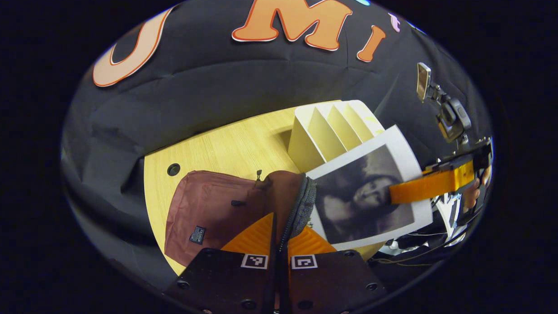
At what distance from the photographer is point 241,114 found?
0.532m

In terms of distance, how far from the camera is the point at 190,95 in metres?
0.324

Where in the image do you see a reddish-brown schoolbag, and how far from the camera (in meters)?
(208, 206), 0.301 meters

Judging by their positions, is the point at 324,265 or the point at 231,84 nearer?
the point at 324,265

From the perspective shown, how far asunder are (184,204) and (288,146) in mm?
390

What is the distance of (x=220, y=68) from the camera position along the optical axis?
29.7 cm

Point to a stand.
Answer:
(447, 115)

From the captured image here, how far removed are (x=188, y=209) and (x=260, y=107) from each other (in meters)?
0.477

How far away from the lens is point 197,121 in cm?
43.3

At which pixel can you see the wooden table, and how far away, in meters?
[222, 147], 0.506 meters

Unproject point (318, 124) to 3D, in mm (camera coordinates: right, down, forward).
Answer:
(127, -117, 444)

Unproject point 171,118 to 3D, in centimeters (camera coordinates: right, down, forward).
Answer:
(-34.0, -14.3, 34.9)

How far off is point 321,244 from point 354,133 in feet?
1.401

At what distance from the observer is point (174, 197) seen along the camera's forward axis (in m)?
0.281

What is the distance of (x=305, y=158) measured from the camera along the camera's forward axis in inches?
16.84

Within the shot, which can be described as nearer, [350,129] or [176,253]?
[176,253]

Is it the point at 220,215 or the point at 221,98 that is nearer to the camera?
the point at 220,215

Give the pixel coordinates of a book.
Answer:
[366, 197]

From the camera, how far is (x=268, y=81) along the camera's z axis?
0.420 meters

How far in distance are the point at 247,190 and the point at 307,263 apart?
30.2 centimetres

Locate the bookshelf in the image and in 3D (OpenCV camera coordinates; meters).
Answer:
(326, 133), at (0.148, -0.081, 0.425)

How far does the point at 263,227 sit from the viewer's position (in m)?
0.112
